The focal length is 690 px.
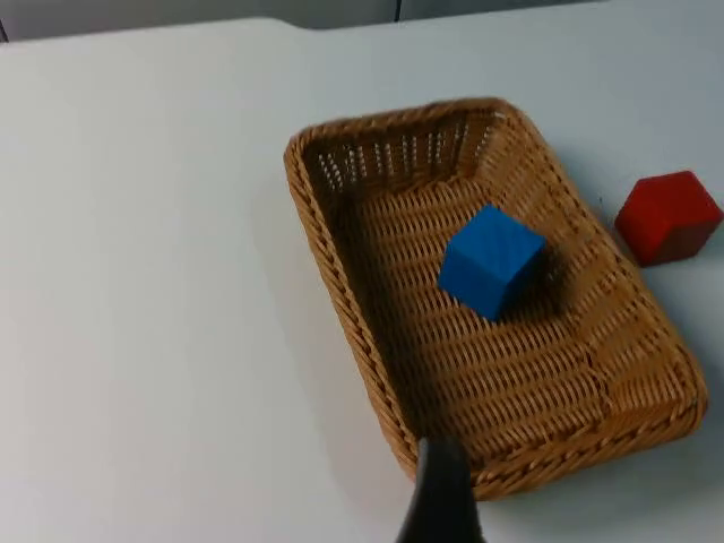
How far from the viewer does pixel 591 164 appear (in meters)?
0.616

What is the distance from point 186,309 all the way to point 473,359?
207 mm

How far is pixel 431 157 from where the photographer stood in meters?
0.562

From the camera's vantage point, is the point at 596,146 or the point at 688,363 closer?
the point at 688,363

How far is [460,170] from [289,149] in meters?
0.152

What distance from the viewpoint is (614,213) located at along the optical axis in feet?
1.920

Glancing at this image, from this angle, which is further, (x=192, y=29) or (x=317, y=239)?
(x=192, y=29)

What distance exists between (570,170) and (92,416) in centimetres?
43.2

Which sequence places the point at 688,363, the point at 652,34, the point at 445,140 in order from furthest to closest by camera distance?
1. the point at 652,34
2. the point at 445,140
3. the point at 688,363

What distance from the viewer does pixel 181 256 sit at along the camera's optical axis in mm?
525

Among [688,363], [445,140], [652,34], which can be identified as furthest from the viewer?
[652,34]

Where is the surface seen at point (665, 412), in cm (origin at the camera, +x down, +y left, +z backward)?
(7.5, -17.6, -41.0)

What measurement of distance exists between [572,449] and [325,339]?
0.608 feet

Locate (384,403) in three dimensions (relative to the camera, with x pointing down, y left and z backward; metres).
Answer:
(0.069, -0.010, -0.400)

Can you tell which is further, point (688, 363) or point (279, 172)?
point (279, 172)

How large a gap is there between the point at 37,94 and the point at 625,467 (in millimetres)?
558

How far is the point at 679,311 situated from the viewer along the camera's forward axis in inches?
20.95

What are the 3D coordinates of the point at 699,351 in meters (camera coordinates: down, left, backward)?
(0.049, -0.244, -0.513)

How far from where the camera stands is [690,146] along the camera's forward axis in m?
0.641

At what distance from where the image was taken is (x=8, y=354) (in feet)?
1.542

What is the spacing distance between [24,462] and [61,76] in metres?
0.358

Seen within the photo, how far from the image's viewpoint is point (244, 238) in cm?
54.0

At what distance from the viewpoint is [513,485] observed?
375 millimetres
